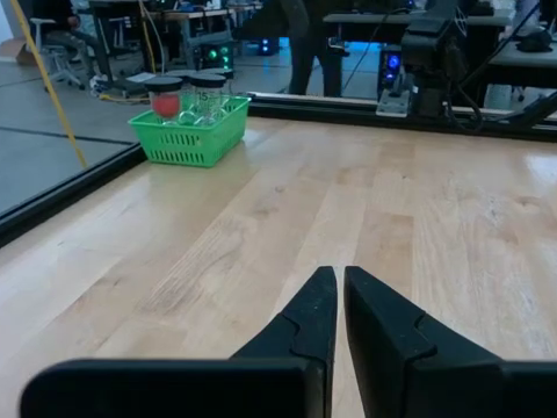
### What's the depth of point [490, 51] in this frame?
0.813 m

### What's the depth of point [447, 62] in this frame?
0.548 m

### What's the depth of point [118, 88] in this frame?
3.844 m

### What's the depth of point [96, 136] in this frame?
2.996 m

